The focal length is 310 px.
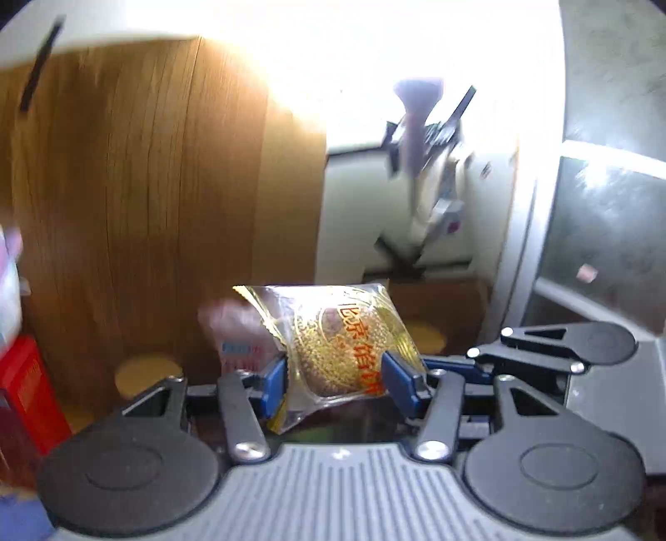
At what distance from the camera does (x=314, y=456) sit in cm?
5.8

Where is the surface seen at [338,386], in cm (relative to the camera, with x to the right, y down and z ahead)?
(-0.1, 4.7, 13.7)

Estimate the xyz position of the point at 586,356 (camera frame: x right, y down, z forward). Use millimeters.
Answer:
(132, 38, 125)

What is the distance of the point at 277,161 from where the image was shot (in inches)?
13.60

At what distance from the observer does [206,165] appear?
0.307 meters

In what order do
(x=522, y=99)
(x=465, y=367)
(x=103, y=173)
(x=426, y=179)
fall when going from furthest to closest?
(x=522, y=99)
(x=426, y=179)
(x=103, y=173)
(x=465, y=367)

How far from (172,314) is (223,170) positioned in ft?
0.620

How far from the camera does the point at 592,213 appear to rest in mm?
407

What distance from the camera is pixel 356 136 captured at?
0.384 m

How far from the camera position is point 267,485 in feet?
0.160

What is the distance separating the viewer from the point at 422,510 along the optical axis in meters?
0.041

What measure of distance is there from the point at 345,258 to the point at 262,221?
13.5cm

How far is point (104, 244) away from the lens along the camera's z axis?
0.927 ft

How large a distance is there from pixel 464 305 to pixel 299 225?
36.8 cm

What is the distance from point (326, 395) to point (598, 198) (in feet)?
1.858

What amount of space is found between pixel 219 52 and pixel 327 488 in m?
0.397

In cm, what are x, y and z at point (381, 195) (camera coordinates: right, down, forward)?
(5.9, -12.9, 43.4)

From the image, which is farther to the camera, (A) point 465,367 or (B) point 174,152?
(B) point 174,152

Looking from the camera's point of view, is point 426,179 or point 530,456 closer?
point 530,456

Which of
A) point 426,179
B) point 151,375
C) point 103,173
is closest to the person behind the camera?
point 103,173

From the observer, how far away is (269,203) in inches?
14.19

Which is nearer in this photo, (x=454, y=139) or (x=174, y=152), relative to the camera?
(x=174, y=152)

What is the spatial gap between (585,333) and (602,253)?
411 millimetres
